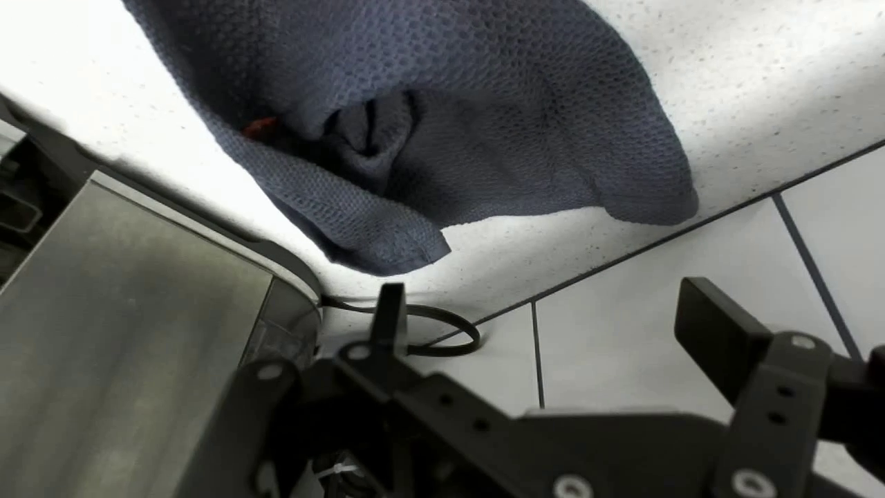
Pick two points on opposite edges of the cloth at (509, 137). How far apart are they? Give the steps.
Real size ≈ 23.8 cm
Opposite edges: (216, 137), (676, 137)
Size in pixels = 676 − 216 = 460 px
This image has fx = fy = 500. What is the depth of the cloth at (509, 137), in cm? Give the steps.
Depth = focal length × real size / size in pixels = 500 × 23.8 / 460 = 25.9 cm
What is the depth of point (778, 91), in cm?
27.5
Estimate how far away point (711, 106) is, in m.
0.28
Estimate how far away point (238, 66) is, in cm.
25.0
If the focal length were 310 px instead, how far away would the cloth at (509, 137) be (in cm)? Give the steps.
Depth = focal length × real size / size in pixels = 310 × 23.8 / 460 = 16.0 cm
